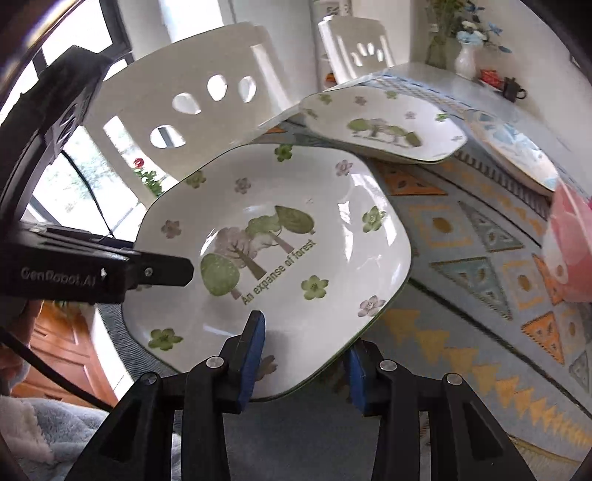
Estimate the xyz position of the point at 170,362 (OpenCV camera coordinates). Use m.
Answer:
(-0.074, 0.058, 0.107)

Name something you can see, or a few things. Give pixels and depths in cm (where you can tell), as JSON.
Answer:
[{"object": "white square-ish plate", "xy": [281, 237], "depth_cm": 15.7}, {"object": "pink bowl", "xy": [570, 252]}, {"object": "blue-patterned plate", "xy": [514, 148]}, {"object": "patterned table mat", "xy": [463, 266], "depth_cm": 13.7}, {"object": "vase", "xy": [466, 59]}]

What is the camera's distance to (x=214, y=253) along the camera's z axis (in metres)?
0.16

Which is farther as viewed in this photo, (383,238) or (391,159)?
(391,159)

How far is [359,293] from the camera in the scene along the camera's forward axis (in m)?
0.12

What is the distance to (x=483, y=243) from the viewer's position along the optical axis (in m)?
0.14

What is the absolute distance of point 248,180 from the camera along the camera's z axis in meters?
0.18

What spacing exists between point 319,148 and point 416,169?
0.11 m

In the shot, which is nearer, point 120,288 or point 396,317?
point 120,288

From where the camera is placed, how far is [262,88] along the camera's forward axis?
1.084ft

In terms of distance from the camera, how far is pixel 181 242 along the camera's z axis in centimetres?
16.2

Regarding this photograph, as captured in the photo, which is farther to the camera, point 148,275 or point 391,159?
point 391,159

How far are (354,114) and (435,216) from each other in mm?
178

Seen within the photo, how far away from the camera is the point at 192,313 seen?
138 millimetres

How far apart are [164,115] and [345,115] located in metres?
0.26

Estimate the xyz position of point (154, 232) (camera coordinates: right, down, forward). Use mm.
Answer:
(-114, -23, 154)

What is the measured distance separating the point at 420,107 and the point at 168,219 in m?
0.32

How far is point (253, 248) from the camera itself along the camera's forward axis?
15.7 cm
